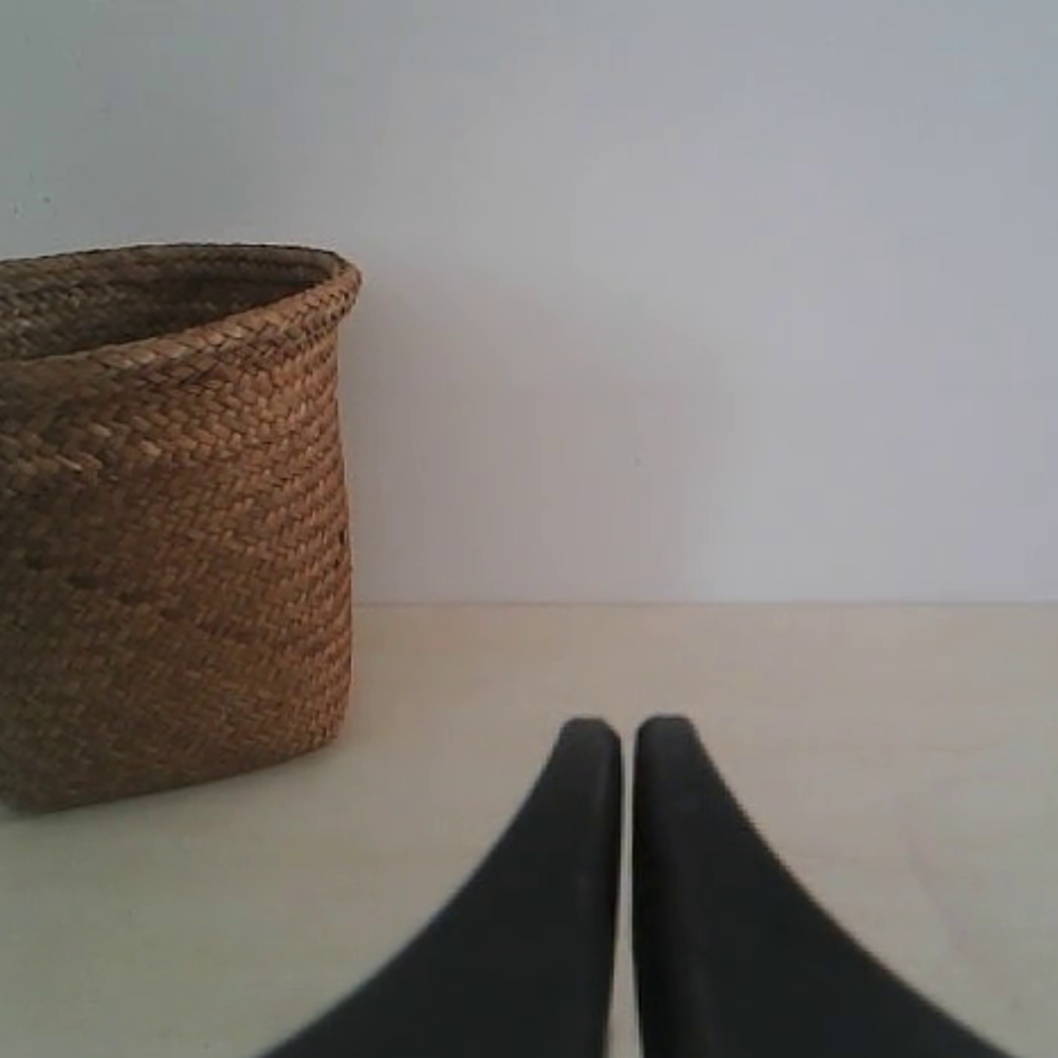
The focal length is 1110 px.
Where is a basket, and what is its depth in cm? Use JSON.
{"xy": [134, 508], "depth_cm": 47.6}
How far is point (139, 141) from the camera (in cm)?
61.0
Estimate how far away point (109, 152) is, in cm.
61.3
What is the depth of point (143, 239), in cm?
63.5
